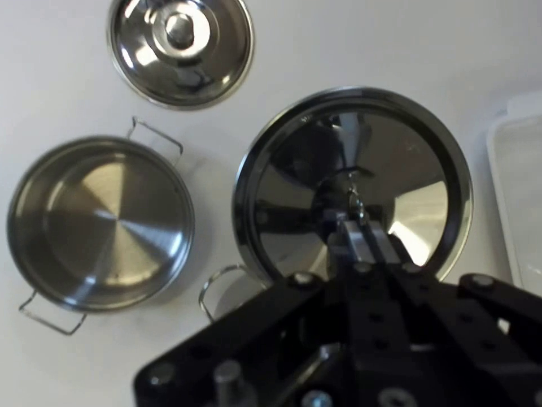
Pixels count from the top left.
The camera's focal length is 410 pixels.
closer to viewer the shorter silver pot @ (x=103, y=226) vs the small steel lid @ (x=292, y=180):
the small steel lid
the spot at (x=500, y=78) depth from viewpoint:
12.0 inches
far object the spot at (x=189, y=102) vs the spot at (x=328, y=165):
the spot at (x=189, y=102)
the spot at (x=234, y=133) range from camera:
11.1 inches
the spot at (x=434, y=172) z distance from camera:
7.0 inches
nearer to lens (the spot at (x=407, y=168) / the spot at (x=288, y=381)):
the spot at (x=288, y=381)
Euclidean distance the shorter silver pot @ (x=103, y=226) to the spot at (x=434, y=172):
7.7 inches
